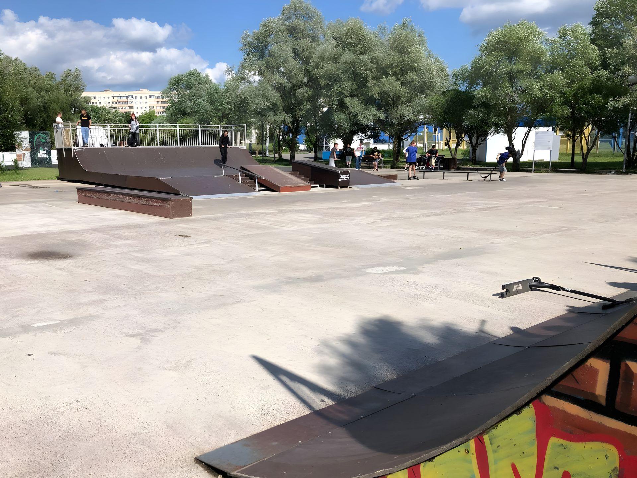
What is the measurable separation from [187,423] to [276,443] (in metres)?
0.65

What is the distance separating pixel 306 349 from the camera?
4.36 m

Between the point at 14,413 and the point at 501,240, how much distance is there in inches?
316

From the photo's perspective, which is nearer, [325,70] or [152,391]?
[152,391]

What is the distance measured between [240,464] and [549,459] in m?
1.57

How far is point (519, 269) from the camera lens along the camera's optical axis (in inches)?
280

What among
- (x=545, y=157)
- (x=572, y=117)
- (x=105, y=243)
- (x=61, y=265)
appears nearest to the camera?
(x=61, y=265)

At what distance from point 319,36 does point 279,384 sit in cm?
4332

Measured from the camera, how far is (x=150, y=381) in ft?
12.4

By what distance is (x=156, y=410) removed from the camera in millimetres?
3367

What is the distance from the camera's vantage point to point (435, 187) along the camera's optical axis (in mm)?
21516

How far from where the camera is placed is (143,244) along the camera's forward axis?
9070 millimetres

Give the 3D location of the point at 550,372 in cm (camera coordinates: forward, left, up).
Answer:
(242, -108, -62)

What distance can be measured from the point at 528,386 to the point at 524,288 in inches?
157

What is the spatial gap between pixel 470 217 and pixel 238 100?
106 feet

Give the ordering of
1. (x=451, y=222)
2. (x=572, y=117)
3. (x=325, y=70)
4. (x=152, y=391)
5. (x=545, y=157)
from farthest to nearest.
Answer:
(x=545, y=157)
(x=325, y=70)
(x=572, y=117)
(x=451, y=222)
(x=152, y=391)

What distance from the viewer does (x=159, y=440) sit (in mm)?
3018

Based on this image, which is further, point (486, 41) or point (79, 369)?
point (486, 41)

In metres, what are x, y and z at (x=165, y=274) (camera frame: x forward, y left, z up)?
(6.97, 2.05, -0.47)

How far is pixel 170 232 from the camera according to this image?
1034 centimetres

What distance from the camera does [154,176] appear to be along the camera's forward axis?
20.3 meters

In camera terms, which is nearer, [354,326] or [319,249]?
[354,326]

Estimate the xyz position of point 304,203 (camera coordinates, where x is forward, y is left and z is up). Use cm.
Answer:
(1589, 44, 109)
